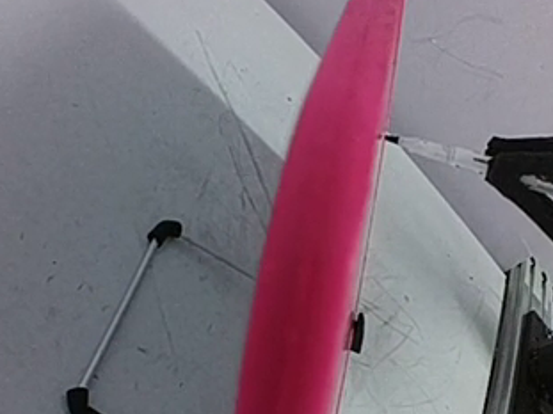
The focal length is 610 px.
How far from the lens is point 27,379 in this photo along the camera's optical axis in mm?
275

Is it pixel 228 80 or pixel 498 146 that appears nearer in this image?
pixel 498 146

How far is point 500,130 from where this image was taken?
0.703 metres

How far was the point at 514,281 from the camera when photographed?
72.9 cm

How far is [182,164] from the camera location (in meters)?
0.445

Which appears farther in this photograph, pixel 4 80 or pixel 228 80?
pixel 228 80

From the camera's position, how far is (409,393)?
47.1cm

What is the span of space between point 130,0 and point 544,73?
46.4cm

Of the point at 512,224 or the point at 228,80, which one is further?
the point at 512,224

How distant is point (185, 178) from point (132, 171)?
0.046 metres

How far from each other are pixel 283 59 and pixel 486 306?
359mm

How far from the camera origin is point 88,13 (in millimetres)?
476

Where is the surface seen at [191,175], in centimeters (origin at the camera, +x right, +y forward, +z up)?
(-6.3, 44.4, 2.4)

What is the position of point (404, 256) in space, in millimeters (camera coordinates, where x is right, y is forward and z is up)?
(127, 588, -48)

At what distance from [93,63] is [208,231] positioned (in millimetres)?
161

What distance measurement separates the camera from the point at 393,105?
74.8cm

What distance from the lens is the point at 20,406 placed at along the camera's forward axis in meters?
0.264

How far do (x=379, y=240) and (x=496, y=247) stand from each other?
0.261m

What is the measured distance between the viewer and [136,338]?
332 mm

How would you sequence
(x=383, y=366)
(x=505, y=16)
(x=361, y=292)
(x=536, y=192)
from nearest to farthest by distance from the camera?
(x=536, y=192), (x=383, y=366), (x=361, y=292), (x=505, y=16)

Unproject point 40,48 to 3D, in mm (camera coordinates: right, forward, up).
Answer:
(-173, 415, 120)

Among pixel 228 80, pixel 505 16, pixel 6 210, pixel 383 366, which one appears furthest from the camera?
pixel 505 16

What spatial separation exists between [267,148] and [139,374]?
0.265 metres
